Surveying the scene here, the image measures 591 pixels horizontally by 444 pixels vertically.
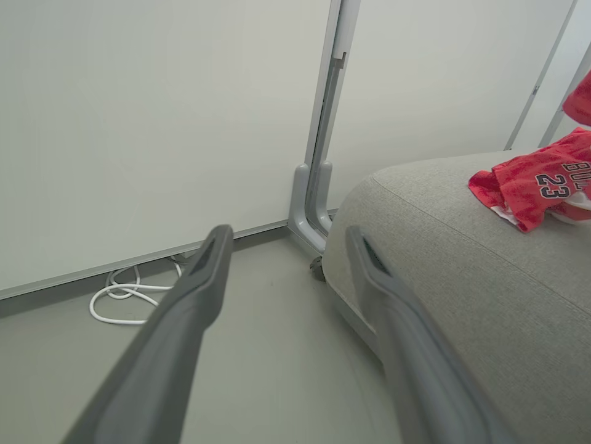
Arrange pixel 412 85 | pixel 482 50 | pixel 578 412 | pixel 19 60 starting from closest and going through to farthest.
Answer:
pixel 578 412
pixel 19 60
pixel 412 85
pixel 482 50

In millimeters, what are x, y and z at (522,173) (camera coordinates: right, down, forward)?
(293, -62, 377)

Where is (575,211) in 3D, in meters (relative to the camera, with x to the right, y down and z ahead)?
(0.333, -0.012, 0.345)

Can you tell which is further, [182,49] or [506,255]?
[182,49]

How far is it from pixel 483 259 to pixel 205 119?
50.3 centimetres

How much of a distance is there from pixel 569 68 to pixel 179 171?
57.67 inches

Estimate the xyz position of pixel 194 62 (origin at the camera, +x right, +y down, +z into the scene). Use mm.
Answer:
(-171, -270, 500)

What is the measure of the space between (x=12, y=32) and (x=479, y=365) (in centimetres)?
70.9

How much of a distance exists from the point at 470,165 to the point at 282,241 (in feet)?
1.707

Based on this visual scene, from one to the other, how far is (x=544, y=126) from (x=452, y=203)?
3.971 feet

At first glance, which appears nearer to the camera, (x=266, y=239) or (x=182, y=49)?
(x=182, y=49)

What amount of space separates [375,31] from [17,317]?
0.945 metres

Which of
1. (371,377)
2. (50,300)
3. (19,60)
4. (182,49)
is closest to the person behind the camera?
(19,60)

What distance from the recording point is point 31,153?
441 millimetres

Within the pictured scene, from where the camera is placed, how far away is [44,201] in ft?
1.590

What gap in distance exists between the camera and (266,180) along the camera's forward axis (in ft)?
2.357

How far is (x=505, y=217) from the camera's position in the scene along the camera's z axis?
370 mm

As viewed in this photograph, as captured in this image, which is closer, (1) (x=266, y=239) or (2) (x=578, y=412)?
(2) (x=578, y=412)

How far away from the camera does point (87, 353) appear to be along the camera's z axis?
0.530 meters

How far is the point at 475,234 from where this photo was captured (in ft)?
1.206

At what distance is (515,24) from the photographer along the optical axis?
904mm

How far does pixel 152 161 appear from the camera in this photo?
54.8 centimetres

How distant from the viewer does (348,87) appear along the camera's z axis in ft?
2.311
